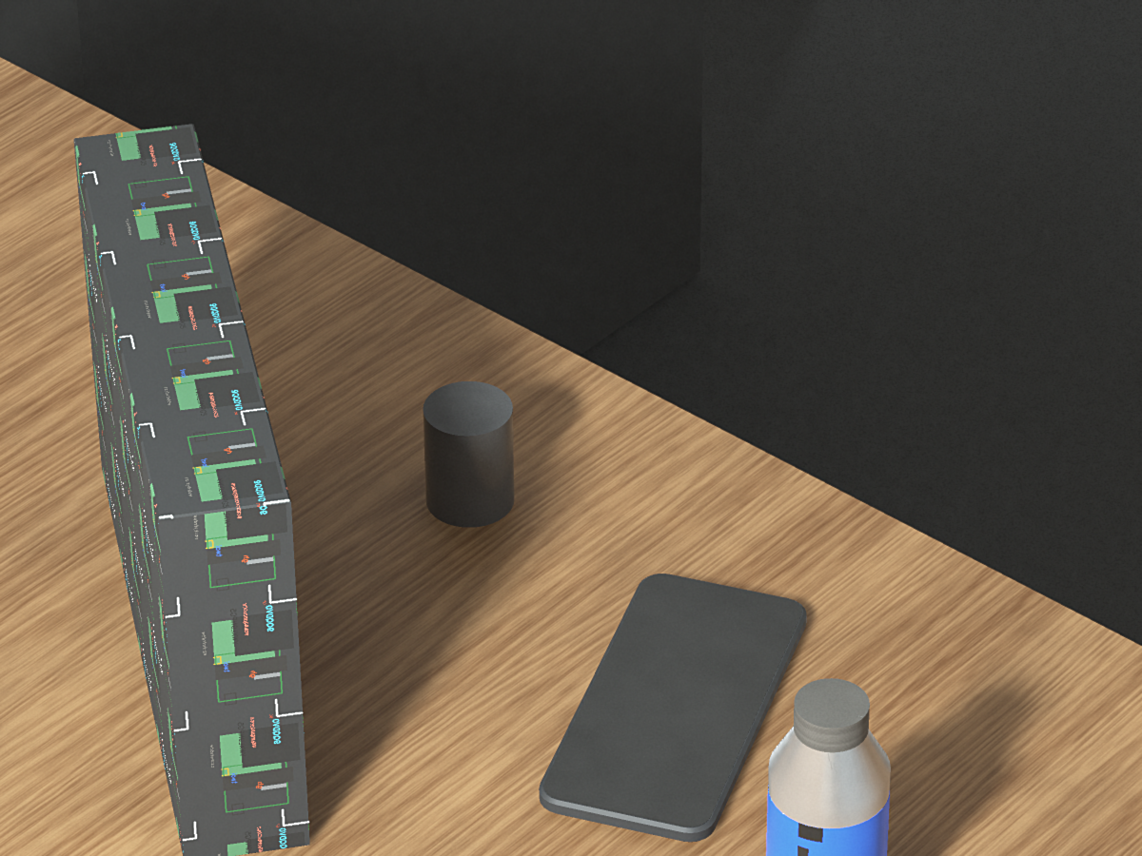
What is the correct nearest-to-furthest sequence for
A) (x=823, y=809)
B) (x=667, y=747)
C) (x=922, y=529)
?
1. (x=823, y=809)
2. (x=667, y=747)
3. (x=922, y=529)

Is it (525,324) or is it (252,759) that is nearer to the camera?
(252,759)

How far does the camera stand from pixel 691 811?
2006mm

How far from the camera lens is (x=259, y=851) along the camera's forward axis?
1.999 metres

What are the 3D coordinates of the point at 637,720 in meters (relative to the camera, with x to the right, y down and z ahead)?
(0.028, 0.125, 2.052)

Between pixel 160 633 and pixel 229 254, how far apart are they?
41.8cm

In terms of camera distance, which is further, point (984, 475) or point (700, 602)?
point (984, 475)

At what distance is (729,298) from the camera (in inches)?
152.61

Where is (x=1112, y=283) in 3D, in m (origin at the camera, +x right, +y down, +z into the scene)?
(0.440, -0.117, 3.888)

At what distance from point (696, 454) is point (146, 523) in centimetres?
34.7

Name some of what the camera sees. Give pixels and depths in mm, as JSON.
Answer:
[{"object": "bottle", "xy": [829, 778], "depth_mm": 1903}, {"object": "box", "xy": [194, 494], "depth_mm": 1893}]

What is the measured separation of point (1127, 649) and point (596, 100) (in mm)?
1634

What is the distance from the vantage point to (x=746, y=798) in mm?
2024

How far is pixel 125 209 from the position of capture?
204.7cm

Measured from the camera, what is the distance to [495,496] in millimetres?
2163

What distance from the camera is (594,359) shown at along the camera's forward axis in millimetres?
3813

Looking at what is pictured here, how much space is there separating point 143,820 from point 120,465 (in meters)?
0.158

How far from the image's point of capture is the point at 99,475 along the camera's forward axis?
2201 mm
